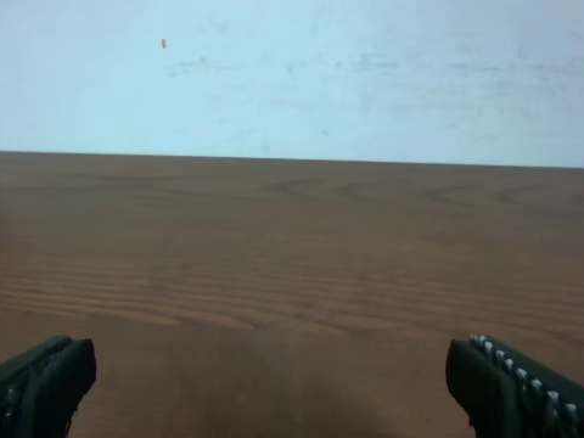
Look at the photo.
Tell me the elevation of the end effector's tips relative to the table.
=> The tips are 16.6 cm up.
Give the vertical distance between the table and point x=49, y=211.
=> It's 0.0 cm up.
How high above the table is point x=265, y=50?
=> Its height is 15.8 cm.
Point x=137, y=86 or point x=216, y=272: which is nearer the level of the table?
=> Point x=216, y=272 is lower.
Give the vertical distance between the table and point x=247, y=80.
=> It's 11.7 cm up.
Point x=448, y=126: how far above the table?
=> It's 5.8 cm up.
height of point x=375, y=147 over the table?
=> Its height is 2.2 cm.
